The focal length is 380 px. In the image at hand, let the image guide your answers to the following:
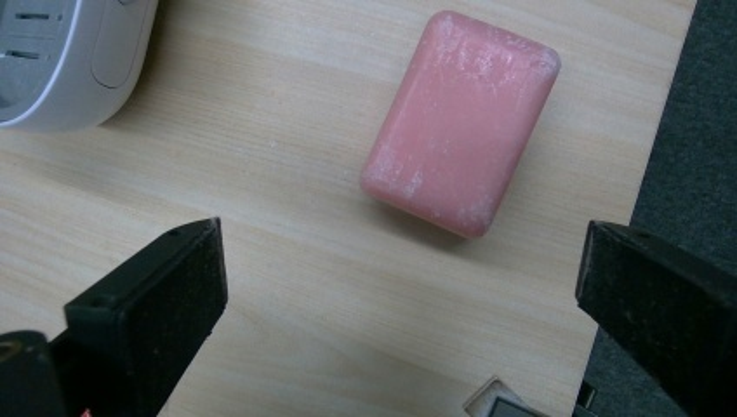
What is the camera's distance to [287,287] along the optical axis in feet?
0.574

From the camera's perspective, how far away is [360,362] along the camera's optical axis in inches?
6.73

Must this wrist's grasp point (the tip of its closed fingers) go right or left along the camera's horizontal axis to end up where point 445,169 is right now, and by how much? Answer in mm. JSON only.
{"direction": "right", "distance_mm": 20}

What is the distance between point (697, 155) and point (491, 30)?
82.9 centimetres

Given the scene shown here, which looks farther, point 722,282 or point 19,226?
point 19,226

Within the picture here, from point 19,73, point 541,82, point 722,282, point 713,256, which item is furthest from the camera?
point 713,256

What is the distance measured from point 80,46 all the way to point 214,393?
0.508ft

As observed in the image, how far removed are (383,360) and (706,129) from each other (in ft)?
2.872

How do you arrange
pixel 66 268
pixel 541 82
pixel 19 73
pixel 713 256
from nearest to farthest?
pixel 541 82 < pixel 19 73 < pixel 66 268 < pixel 713 256

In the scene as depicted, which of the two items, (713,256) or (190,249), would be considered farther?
(713,256)

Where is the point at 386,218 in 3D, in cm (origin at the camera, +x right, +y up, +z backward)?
(0.8, -0.4, -17.0)

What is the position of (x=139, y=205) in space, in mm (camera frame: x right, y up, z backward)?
(-112, 1, -184)

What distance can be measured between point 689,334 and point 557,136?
0.376 feet

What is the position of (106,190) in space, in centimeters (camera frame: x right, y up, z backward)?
(-12.9, 0.9, -18.6)

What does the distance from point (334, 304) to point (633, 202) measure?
13.6 cm

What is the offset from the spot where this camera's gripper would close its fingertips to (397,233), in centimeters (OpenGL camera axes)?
(0.4, -0.5, -5.7)

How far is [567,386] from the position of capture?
160mm

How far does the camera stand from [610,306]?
81mm

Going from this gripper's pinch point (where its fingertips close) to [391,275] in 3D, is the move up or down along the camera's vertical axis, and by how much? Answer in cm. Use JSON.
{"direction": "down", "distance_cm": 2.4}

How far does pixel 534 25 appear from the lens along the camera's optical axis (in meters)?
0.164

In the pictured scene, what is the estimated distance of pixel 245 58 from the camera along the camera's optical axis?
0.179 m

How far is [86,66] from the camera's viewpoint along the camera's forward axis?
0.445ft

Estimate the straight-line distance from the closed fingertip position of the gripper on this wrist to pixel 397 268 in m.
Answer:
0.061

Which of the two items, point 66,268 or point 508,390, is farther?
point 66,268

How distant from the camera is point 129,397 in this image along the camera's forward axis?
6.0 cm

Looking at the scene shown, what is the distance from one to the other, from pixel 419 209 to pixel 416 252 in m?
0.035

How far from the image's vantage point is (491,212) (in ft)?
0.449
